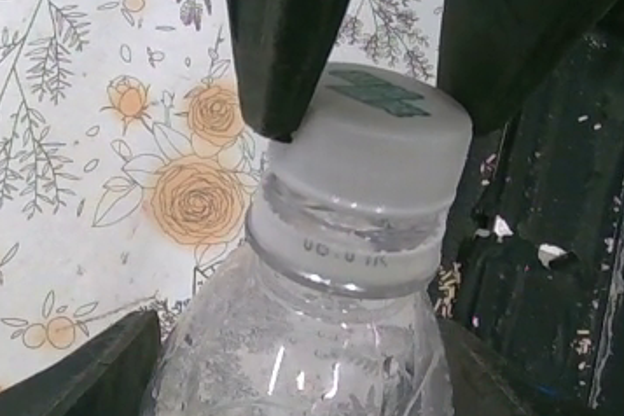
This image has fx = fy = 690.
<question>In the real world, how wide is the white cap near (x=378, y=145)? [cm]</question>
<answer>approximately 2.4 centimeters</answer>
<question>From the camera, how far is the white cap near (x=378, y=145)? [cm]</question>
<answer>approximately 9.3 centimeters</answer>
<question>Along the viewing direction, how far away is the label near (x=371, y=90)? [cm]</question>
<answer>approximately 10.1 centimeters</answer>
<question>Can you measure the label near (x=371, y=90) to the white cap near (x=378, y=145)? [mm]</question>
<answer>approximately 12 millimeters</answer>
